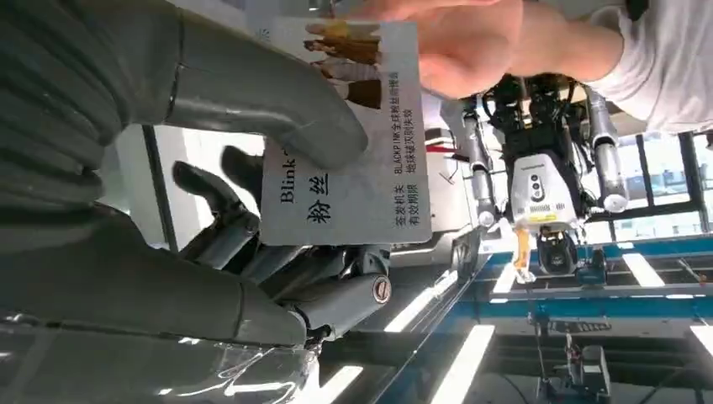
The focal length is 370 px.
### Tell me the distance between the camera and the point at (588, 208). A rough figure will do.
Depth: 1.8 meters.

